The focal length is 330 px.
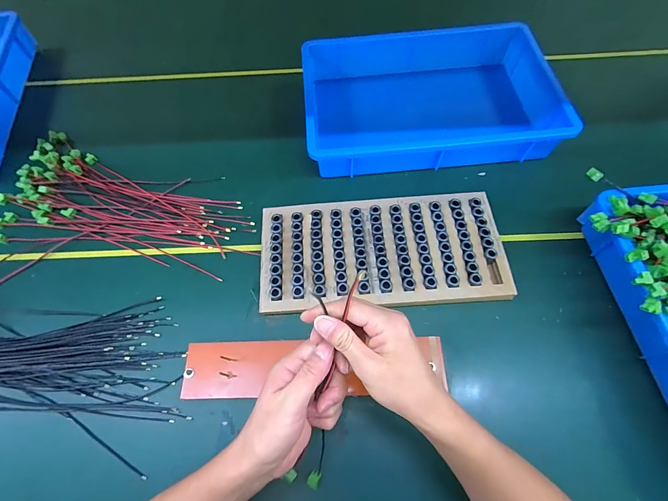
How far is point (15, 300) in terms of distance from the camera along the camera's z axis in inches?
19.73

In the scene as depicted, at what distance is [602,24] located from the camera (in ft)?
2.402

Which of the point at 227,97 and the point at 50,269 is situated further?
the point at 227,97

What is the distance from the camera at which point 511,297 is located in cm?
46.4

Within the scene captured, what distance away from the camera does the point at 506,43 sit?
2.102 ft

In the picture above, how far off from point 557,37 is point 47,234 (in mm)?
1150

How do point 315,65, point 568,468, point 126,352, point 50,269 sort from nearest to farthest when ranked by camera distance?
point 568,468
point 126,352
point 50,269
point 315,65

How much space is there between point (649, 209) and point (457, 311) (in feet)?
0.901

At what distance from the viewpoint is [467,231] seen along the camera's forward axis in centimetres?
48.8

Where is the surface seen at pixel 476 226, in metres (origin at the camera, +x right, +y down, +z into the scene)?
(0.214, -0.036, 0.493)

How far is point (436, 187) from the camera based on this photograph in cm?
56.1

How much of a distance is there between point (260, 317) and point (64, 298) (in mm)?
304

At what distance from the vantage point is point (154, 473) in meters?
0.395

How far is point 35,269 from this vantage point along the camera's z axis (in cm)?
52.2

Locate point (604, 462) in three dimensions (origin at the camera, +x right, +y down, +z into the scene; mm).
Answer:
(319, 250, 387)

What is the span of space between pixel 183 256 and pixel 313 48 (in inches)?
17.69

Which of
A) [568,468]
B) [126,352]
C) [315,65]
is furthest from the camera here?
[315,65]

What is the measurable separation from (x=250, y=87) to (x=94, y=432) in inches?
24.52

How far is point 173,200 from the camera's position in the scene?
56.6cm

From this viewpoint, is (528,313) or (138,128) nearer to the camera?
(528,313)

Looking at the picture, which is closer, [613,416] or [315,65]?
[613,416]

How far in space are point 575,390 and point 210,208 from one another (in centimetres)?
59.5

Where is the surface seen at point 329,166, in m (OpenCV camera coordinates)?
(-0.007, -0.139, 0.543)
